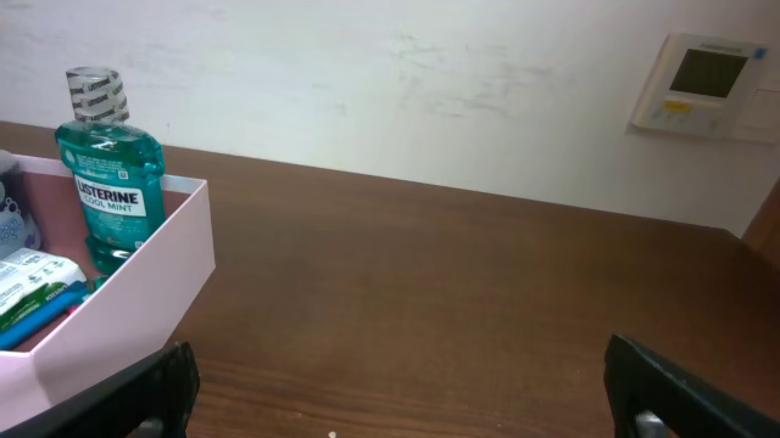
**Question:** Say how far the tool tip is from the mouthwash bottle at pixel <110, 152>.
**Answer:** 28.5 cm

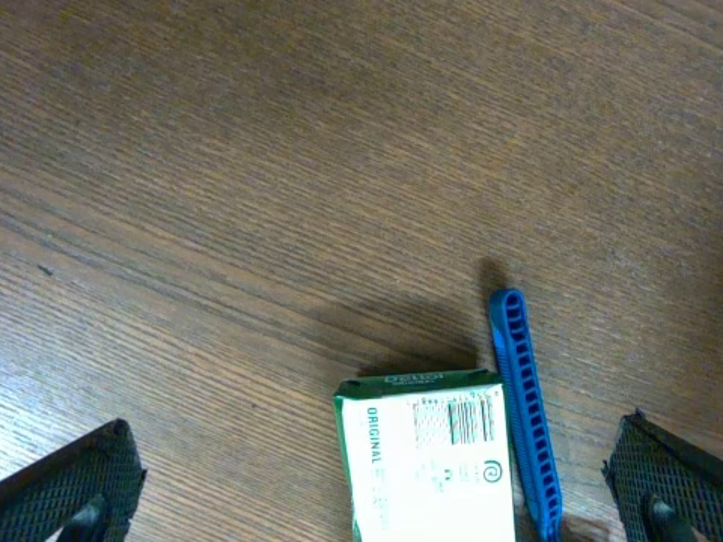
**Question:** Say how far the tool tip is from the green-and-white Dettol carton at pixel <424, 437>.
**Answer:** 6.4 cm

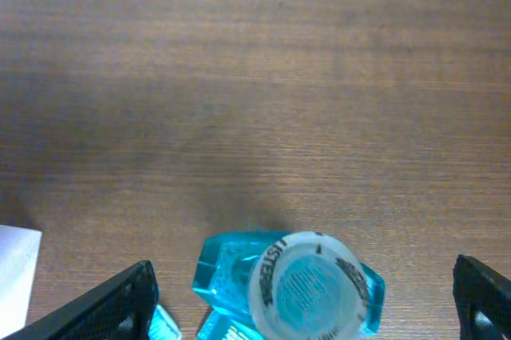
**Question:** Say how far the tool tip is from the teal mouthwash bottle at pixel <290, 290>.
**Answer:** 1.4 cm

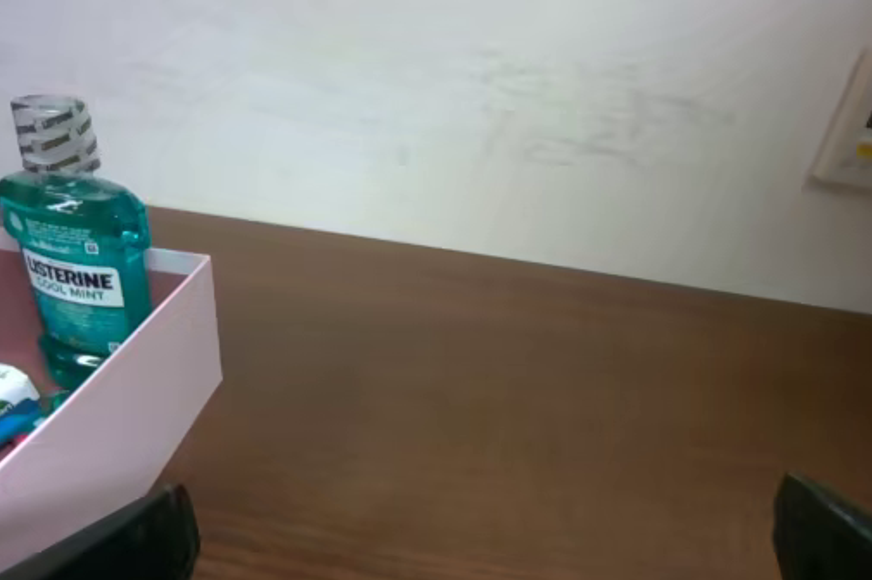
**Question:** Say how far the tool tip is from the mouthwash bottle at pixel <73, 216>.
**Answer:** 28.5 cm

